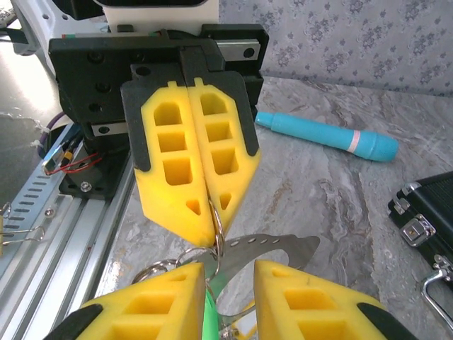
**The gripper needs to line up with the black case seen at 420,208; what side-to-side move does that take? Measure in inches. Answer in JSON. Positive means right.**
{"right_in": 9.1}

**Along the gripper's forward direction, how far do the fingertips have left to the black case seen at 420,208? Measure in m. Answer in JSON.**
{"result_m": 0.207}

